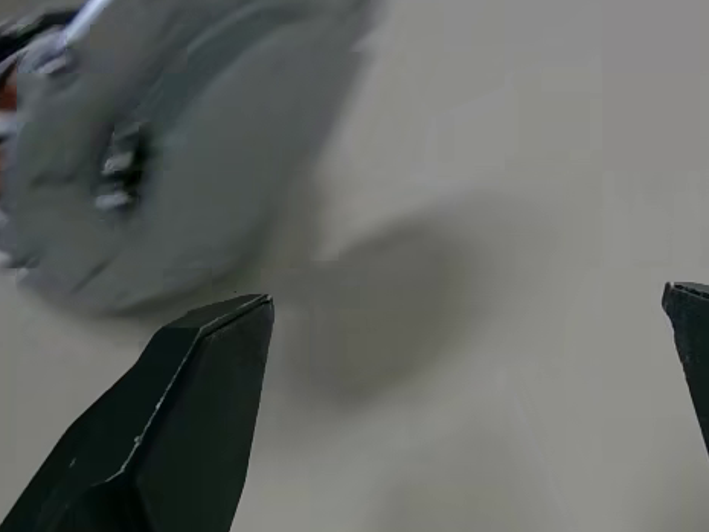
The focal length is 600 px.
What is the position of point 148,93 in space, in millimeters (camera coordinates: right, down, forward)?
(-40, -34, 121)

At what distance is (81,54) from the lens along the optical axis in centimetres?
10.6

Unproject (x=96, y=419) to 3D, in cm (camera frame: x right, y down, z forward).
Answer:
(-2.7, 1.6, 6.6)

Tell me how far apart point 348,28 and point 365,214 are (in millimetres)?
67

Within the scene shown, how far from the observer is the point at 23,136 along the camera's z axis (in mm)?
110

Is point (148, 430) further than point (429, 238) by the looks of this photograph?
No

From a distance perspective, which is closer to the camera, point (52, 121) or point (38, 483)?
point (38, 483)

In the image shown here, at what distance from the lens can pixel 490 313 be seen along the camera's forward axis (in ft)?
0.587

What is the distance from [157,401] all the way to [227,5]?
83mm

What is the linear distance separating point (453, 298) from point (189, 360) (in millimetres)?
120

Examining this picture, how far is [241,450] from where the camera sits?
85 mm

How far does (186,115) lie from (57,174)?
28 millimetres

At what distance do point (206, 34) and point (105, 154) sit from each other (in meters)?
0.032

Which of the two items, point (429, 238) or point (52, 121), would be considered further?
point (429, 238)

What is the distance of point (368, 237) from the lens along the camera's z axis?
190 millimetres

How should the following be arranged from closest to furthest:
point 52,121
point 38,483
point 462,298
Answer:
point 38,483
point 52,121
point 462,298

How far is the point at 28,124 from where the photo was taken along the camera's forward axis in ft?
0.357

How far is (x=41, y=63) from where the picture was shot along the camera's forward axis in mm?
105

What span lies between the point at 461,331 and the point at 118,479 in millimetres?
129

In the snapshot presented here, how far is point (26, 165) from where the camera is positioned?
0.376 ft

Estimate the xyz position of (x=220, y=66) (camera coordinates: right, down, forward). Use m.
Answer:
(-0.028, -0.041, 0.125)

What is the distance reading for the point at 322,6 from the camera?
130 mm

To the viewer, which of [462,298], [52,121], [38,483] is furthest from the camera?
[462,298]
